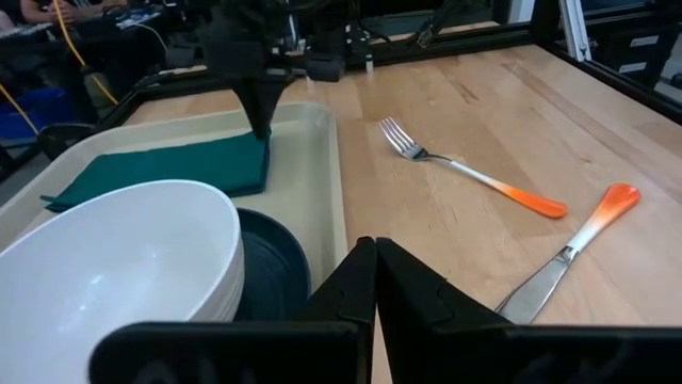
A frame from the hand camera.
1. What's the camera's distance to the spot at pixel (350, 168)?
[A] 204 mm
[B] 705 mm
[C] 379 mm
[C]
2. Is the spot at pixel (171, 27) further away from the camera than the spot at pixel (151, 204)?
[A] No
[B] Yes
[B]
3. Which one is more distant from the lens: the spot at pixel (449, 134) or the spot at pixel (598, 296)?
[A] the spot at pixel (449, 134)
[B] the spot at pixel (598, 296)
[A]
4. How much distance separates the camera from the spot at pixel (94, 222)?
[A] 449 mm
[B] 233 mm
[B]
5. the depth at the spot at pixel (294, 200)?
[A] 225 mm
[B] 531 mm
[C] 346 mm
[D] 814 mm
[C]
